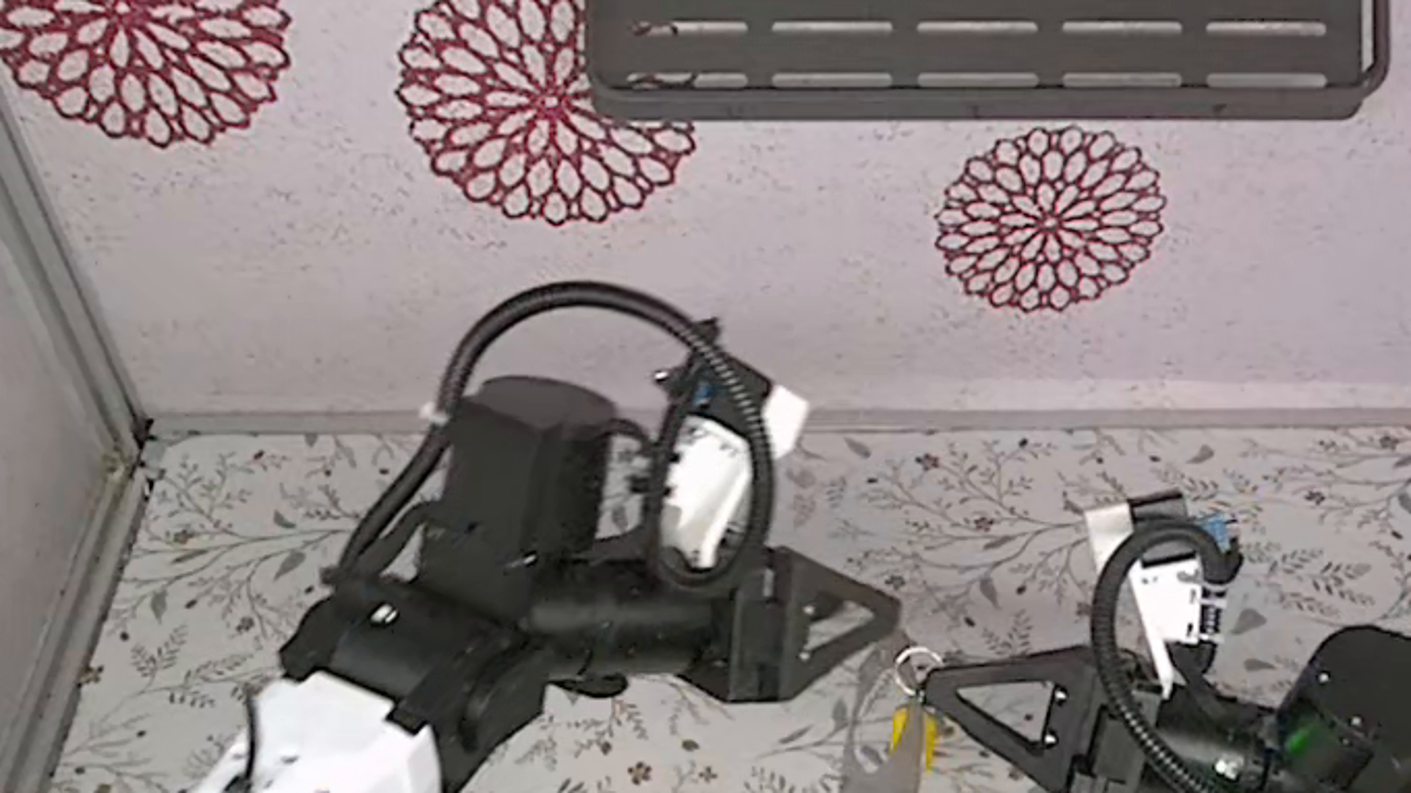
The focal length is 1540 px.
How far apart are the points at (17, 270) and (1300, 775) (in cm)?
95.7
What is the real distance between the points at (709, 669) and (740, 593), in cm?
4.4
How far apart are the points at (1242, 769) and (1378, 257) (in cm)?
63.3
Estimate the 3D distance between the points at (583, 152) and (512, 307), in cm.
54.5
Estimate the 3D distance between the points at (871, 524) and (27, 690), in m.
0.640
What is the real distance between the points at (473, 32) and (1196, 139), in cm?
50.8
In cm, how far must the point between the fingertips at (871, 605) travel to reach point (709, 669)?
10.5
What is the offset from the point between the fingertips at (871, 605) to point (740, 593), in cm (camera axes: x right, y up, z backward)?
-6.0, 0.7, 9.2
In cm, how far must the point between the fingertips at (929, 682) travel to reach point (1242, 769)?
14.7
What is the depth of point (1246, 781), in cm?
69.2
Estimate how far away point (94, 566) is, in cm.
120.7
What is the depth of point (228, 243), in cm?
114.5
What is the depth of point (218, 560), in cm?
115.3
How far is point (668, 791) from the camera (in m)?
1.026
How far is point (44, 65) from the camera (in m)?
1.034
